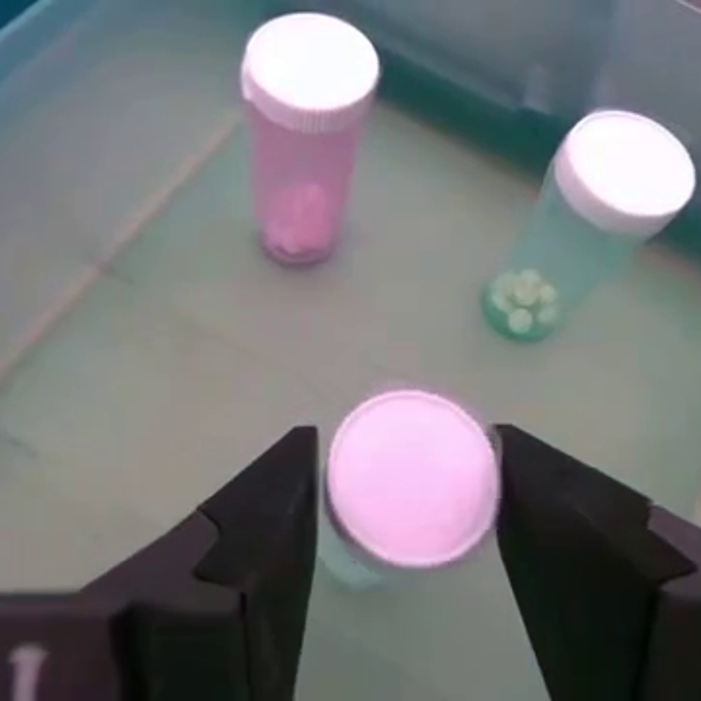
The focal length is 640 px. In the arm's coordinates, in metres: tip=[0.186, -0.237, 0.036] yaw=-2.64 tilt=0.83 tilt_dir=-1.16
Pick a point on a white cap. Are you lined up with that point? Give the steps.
White cap: pixel (310, 57)
Going straight down, the gripper lands at: (416, 459)
Gap right in the image ≈ -0.022 m
Gap up in the image ≈ 0.077 m
Image right, in the arm's axes = (cos(yaw), sin(yaw)) = (cos(-2.64), sin(-2.64)) = (-0.877, -0.481)
Image up, in the arm's axes = (-sin(yaw), cos(yaw)) = (0.481, -0.877)
Move = gap right · image right + gap up · image up = -0.022 · (-0.877, -0.481) + 0.077 · (0.481, -0.877) = (0.056, -0.057) m
Target = tip + move = (0.186, -0.237) + (0.056, -0.057) = (0.242, -0.294) m
Length of the move = √(0.056² + (-0.057)²) = 0.080 m
Lined up (within 0.02 m)? 0.080 ≥ 0.02, so no
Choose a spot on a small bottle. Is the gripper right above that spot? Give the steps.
Small bottle: pixel (618, 185)
Going straight down, the gripper lands at: (416, 459)
Gap right in the image ≈ 0.040 m
Gap up in the image ≈ 0.051 m
Image right, in the arm's axes = (cos(yaw), sin(yaw)) = (cos(-2.64), sin(-2.64)) = (-0.877, -0.481)
Image up, in the arm's axes = (-sin(yaw), cos(yaw)) = (0.481, -0.877)
Move = gap right · image right + gap up · image up = 0.040 · (-0.877, -0.481) + 0.051 · (0.481, -0.877) = (-0.011, -0.064) m
Target = tip + move = (0.186, -0.237) + (-0.011, -0.064) = (0.175, -0.301) m
Length of the move = √((-0.011)² + (-0.064)²) = 0.065 m
Lined up (within 0.02 m)? 0.065 ≥ 0.02, so no
